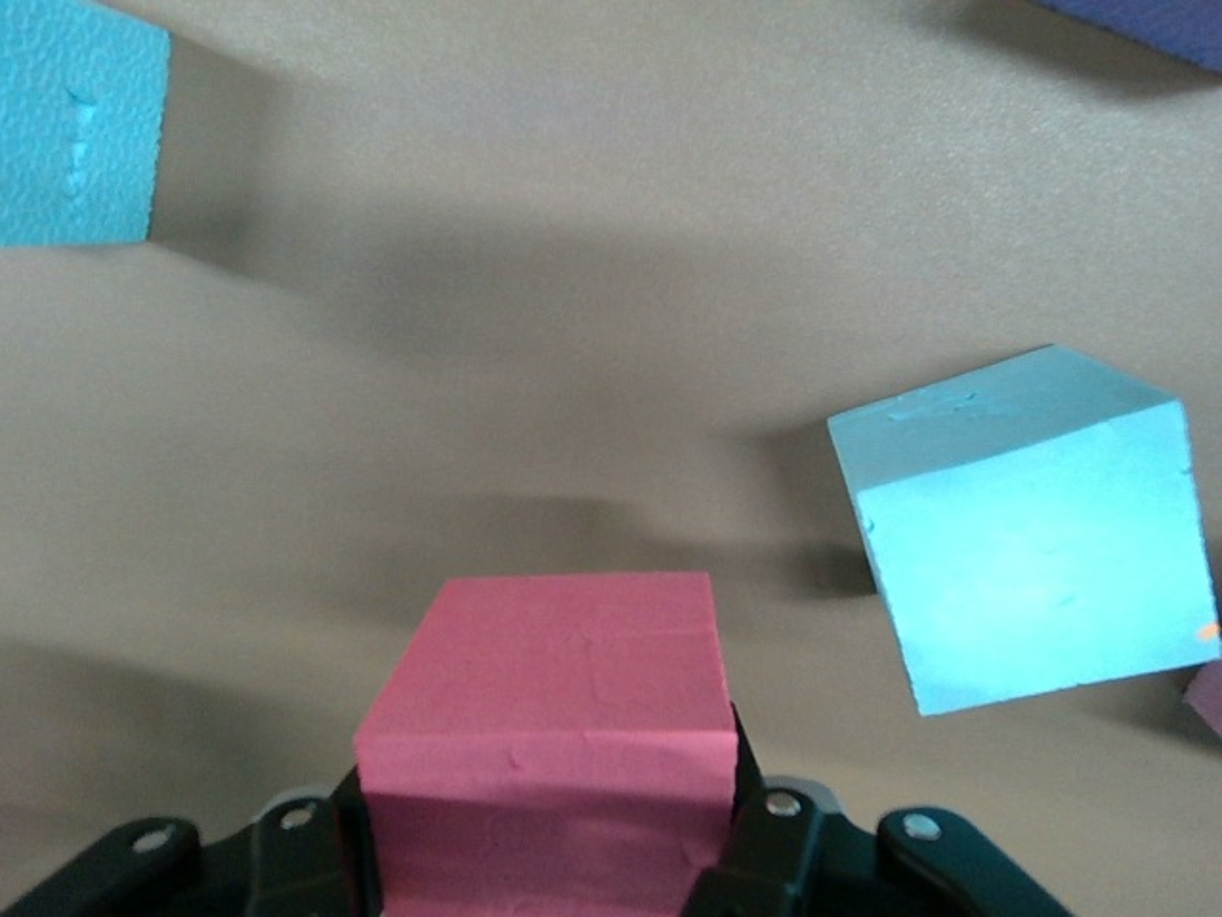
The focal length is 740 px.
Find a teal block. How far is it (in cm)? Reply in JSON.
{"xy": [1024, 491], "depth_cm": 14.5}
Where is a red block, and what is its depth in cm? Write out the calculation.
Position in the image: (548, 744)
Endpoints: (356, 745), (736, 745)
Apparent span = 736 - 356 = 380 px
Actual span: about 5.8 cm
Depth = focal length * actual span / apparent span = 740 * 5.8 / 380 = 11.3 cm
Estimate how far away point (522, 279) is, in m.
0.21
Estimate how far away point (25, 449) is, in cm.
25.2
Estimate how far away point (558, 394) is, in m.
0.21
